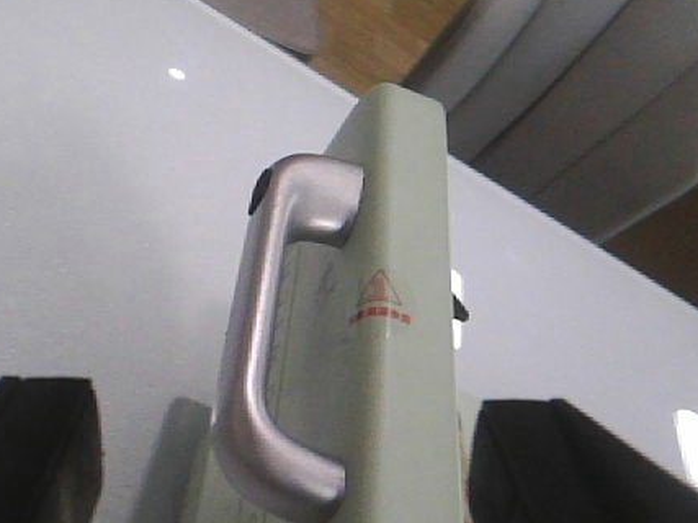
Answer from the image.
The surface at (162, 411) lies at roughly 47.4 cm from the camera.
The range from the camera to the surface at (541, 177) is 137.5 cm.
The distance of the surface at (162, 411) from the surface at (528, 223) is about 50.5 cm.
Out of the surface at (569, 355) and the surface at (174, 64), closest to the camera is the surface at (174, 64).
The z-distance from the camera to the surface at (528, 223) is 85.9 cm.
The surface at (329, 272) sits 31.3 cm from the camera.
